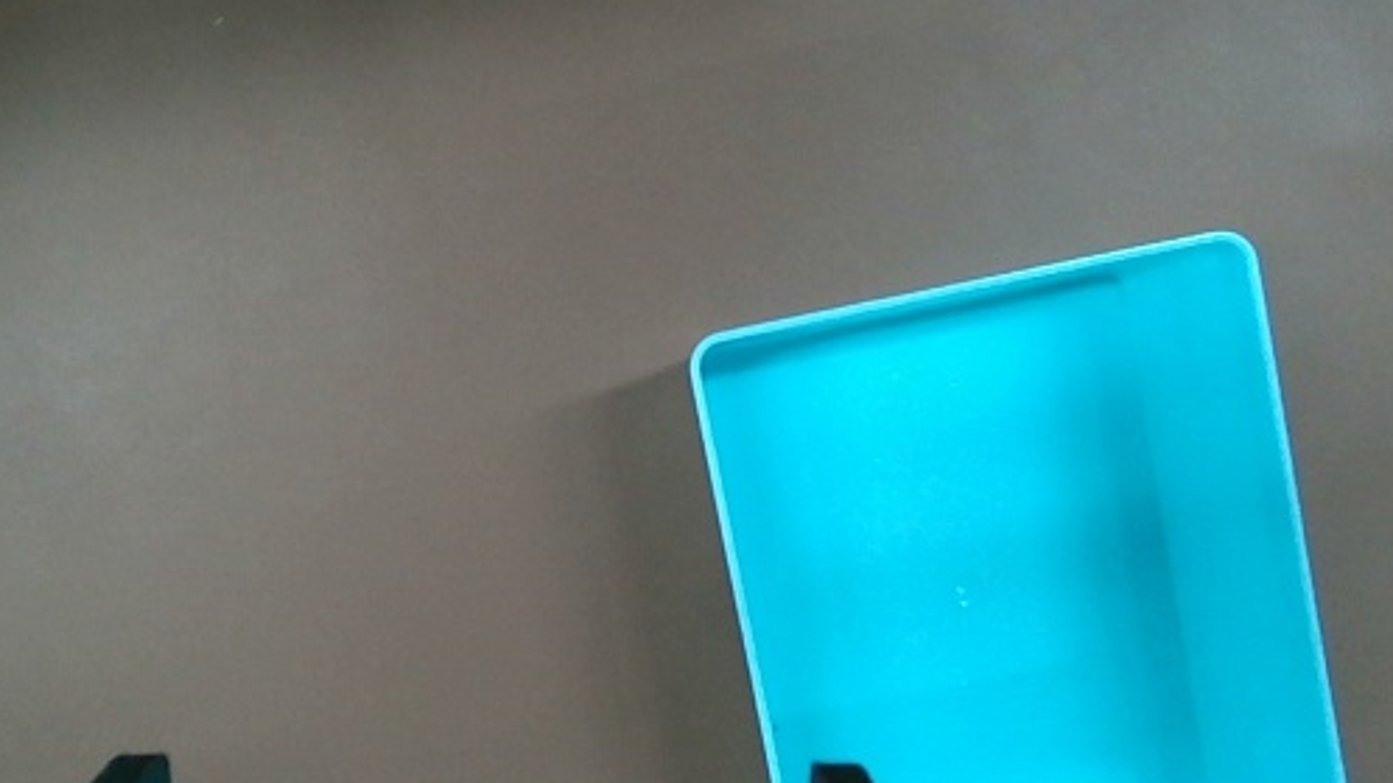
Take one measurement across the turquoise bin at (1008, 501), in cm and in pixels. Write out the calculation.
Physical size ≈ 25.4 cm
Edges: (753, 687), (1310, 592)
Size in the image = √((1310 - 753)² + (687 - 592)²) = 565 px
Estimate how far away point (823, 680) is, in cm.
56.2
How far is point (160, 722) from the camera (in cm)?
57.8
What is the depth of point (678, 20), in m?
0.557
